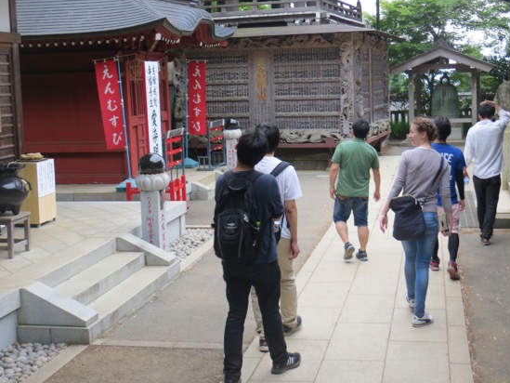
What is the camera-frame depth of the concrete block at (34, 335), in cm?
659.4
